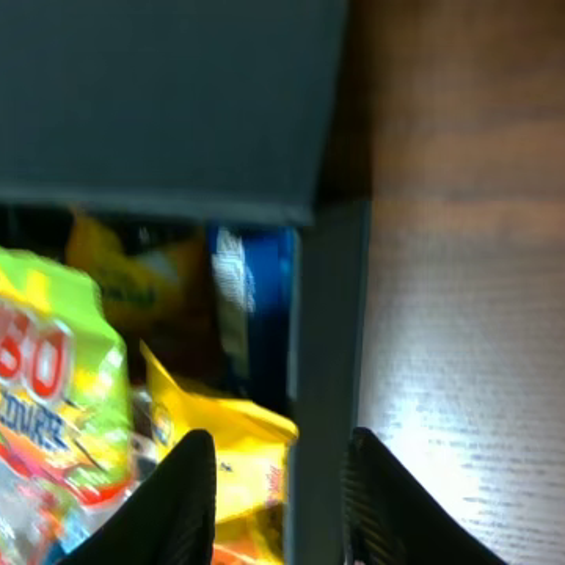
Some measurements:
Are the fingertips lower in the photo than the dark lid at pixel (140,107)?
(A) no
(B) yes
B
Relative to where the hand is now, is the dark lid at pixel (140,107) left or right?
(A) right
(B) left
B
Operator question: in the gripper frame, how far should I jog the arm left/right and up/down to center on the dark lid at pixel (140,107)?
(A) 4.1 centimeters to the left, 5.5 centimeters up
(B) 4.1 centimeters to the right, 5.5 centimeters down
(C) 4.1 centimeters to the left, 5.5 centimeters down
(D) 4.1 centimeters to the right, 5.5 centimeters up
A
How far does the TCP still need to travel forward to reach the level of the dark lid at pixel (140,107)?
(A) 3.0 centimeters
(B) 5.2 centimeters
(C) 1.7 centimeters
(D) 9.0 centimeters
D
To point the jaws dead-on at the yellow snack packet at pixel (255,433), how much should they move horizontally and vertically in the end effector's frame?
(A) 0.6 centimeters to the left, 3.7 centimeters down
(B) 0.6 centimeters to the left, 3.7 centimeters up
A
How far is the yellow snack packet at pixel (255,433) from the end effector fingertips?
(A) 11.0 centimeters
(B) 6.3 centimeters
B
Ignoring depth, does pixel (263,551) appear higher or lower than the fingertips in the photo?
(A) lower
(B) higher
A
